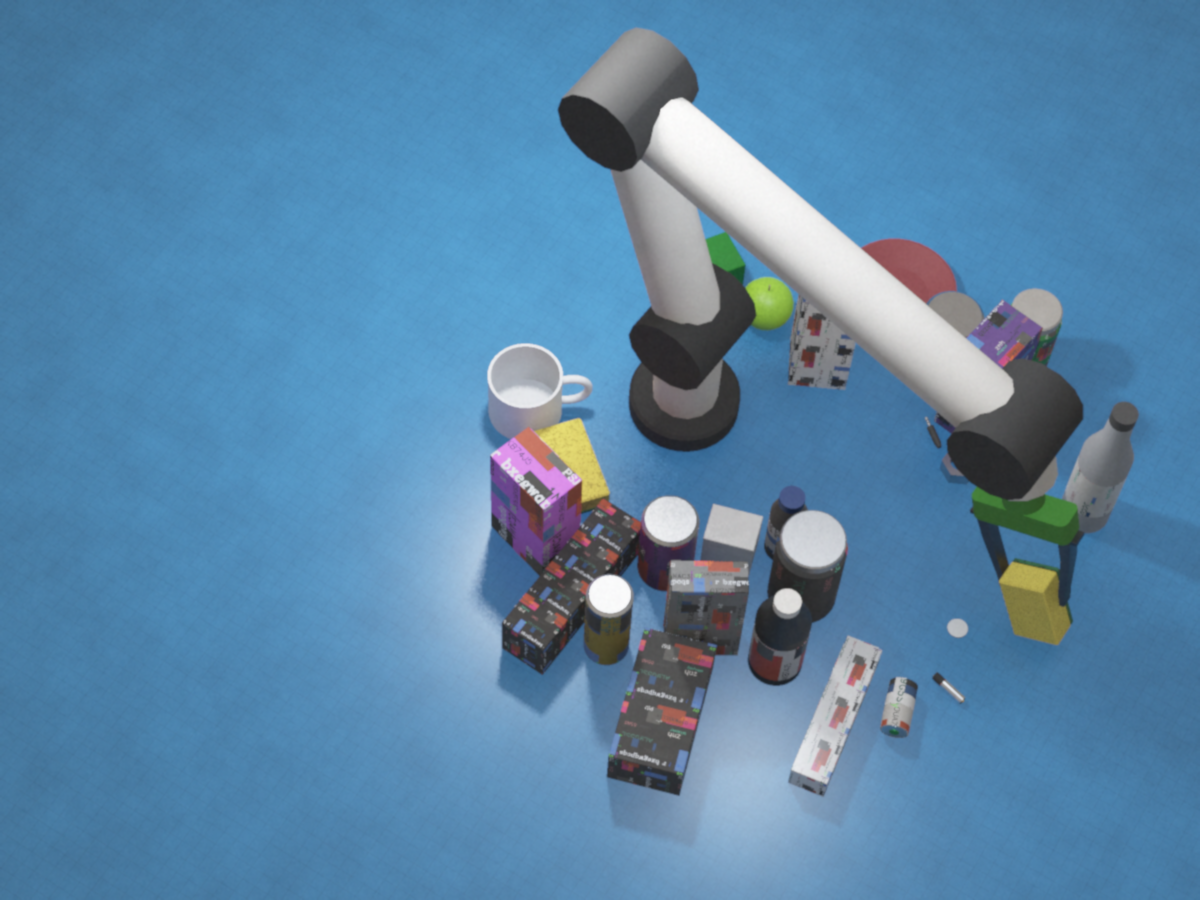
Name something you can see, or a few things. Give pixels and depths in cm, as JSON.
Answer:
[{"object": "bottle", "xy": [1103, 469], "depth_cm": 280.8}]

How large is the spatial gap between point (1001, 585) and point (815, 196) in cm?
63.5

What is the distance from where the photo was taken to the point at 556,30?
329.1cm

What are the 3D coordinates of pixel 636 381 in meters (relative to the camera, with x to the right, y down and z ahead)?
(0.044, -0.083, 2.979)

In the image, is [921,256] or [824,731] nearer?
[824,731]

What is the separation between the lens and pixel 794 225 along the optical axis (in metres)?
2.563

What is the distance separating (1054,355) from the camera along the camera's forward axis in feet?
10.029

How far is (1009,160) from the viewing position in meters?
3.205

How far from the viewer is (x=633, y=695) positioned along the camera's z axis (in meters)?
2.743

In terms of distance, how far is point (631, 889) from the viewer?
2.694 m

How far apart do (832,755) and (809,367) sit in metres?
0.505

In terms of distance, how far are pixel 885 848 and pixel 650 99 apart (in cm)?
86.8

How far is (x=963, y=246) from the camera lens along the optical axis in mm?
3135

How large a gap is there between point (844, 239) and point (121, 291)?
3.214 feet

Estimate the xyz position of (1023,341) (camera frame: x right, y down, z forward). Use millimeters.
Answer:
(495, -127, 2870)

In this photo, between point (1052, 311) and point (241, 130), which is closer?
point (1052, 311)

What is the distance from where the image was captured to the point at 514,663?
282.5 centimetres

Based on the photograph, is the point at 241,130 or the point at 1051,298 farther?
the point at 241,130
